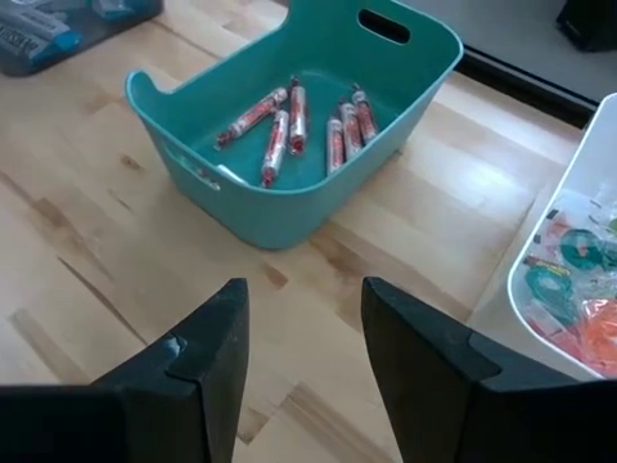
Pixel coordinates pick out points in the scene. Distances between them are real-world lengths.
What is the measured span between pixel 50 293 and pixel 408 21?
0.307 metres

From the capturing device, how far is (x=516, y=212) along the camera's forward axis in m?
0.312

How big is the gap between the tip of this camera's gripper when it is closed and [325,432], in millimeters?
139

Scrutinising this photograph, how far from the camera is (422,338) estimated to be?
0.250 feet

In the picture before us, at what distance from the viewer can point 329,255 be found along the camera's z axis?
0.913 ft

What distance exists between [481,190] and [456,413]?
281mm

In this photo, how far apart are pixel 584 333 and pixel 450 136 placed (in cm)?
18.2

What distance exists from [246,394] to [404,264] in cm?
12.9

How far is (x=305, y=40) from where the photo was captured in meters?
0.351

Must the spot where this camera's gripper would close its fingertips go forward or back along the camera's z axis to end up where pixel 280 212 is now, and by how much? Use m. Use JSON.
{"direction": "forward", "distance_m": 0.112}

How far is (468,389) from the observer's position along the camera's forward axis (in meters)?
0.064

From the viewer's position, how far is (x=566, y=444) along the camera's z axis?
47 millimetres

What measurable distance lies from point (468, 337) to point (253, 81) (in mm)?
303

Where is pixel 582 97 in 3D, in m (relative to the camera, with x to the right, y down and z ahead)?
(0.227, -0.112, 0.363)

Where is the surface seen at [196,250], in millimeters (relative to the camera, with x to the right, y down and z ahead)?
(-74, 12, 272)

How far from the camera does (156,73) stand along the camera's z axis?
14.51 inches

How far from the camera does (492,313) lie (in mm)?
197

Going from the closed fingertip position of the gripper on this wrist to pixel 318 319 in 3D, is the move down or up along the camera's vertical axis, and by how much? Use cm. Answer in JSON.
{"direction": "down", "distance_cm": 3.5}

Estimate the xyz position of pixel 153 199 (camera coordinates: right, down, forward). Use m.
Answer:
(-0.110, -0.023, 0.291)

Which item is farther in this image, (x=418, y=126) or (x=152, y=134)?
(x=418, y=126)

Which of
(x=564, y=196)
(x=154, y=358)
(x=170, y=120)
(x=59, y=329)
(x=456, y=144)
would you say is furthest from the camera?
(x=456, y=144)

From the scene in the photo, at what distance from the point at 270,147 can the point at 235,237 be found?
0.075 meters

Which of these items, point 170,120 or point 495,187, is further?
point 495,187

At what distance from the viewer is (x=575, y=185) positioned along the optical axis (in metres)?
0.312

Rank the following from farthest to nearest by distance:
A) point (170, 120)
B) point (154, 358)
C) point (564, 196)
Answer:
1. point (564, 196)
2. point (170, 120)
3. point (154, 358)

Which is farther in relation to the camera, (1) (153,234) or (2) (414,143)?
(2) (414,143)

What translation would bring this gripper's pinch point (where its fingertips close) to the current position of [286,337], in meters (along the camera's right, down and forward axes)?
(-0.016, 0.044, 0.135)
